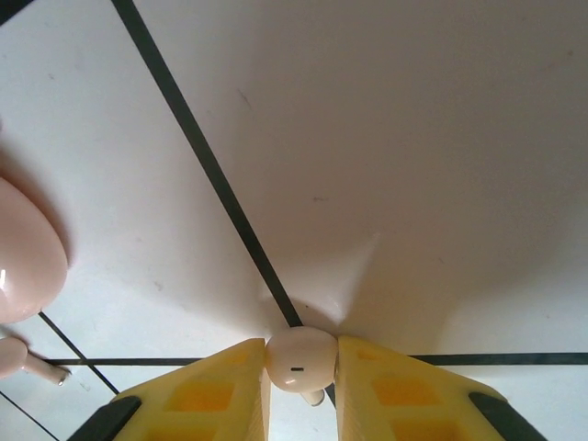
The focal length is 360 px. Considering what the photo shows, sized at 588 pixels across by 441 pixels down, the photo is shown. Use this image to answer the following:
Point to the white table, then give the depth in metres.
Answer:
(413, 138), 0.058 metres

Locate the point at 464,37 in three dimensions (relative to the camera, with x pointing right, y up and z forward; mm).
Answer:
(23, 25, 48)

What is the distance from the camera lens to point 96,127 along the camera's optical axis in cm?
7.5

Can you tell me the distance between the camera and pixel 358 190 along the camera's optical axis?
66 millimetres

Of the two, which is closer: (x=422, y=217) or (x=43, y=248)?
(x=422, y=217)

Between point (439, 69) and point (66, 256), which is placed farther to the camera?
point (66, 256)

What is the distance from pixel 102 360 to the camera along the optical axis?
0.452 feet

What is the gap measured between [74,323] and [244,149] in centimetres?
10.3

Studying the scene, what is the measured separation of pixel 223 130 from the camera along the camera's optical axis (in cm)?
6.7

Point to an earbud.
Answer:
(300,359)

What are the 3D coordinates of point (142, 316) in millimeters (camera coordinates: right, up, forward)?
(-46, -28, 111)

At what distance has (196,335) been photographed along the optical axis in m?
0.109

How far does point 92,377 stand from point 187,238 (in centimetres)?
10.5

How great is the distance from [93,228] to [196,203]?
0.115 ft

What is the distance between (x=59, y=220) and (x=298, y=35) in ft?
0.264

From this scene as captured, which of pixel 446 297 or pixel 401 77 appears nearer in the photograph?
pixel 401 77

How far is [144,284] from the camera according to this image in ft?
0.333

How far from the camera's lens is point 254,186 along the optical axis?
0.072 meters

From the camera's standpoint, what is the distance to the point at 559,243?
0.061m
